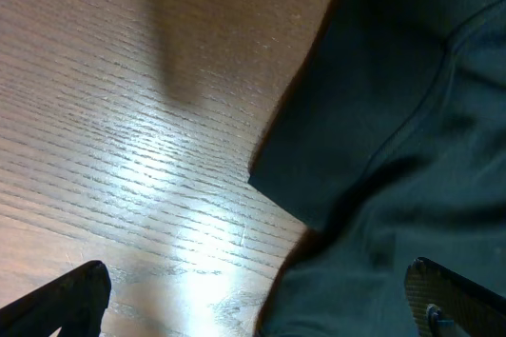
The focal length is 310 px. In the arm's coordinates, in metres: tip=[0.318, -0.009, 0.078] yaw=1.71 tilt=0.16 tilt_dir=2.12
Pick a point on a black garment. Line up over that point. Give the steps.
Black garment: at (409, 161)
Where the gripper would land: (234, 164)
Error right in the image: about 0.107 m
Error up in the image: about -0.002 m
Image right, in the arm's axes = (cos(yaw), sin(yaw)) = (cos(1.71), sin(1.71)) = (-0.139, 0.990)
Image up, in the arm's axes = (-sin(yaw), cos(yaw)) = (-0.990, -0.139)
Move = error right * image right + error up * image up = 0.107 * (-0.139, 0.990) + (-0.002) * (-0.990, -0.139) = (-0.013, 0.106) m
Goal = tip + move = (0.318, -0.009) + (-0.013, 0.106) = (0.305, 0.097) m
Distance to move = sqrt((-0.013)^2 + 0.106^2) = 0.107 m
Lined up before moving (within 0.02 m)? 0.107 >= 0.02, so no
